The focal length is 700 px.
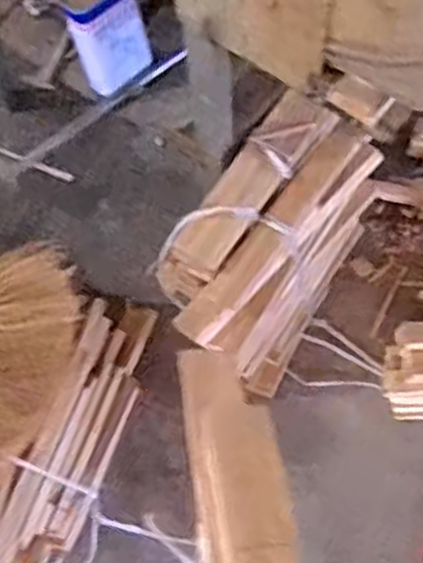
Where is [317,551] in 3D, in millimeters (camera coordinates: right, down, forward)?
(187, 481, 1173)

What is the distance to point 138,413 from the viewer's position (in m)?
1.30

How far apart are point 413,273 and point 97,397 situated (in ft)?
2.27

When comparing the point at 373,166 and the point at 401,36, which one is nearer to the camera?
the point at 401,36

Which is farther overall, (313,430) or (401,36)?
(313,430)

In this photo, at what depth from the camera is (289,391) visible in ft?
4.25

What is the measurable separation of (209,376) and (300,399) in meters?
0.59

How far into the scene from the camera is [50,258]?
1130 millimetres

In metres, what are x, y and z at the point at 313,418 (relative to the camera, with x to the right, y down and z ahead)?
(0.192, 0.260, 1.284)

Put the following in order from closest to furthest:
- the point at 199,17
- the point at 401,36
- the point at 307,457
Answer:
the point at 401,36 < the point at 199,17 < the point at 307,457

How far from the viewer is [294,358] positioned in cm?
132.0

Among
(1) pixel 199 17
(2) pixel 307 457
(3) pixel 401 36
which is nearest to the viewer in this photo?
(3) pixel 401 36

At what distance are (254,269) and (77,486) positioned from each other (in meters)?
0.46

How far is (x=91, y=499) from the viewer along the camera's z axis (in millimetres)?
1128

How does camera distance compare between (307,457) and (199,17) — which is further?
(307,457)

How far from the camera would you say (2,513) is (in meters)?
1.07

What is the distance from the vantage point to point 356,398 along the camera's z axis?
4.288 feet

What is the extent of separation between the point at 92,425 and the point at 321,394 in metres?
0.43

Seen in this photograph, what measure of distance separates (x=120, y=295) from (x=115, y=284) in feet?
0.08

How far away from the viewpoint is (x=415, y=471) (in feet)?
4.06

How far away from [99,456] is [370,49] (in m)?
0.73

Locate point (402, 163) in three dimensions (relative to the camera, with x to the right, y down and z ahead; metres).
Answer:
(0.418, -0.250, 1.542)

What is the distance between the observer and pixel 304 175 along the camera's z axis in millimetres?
1227
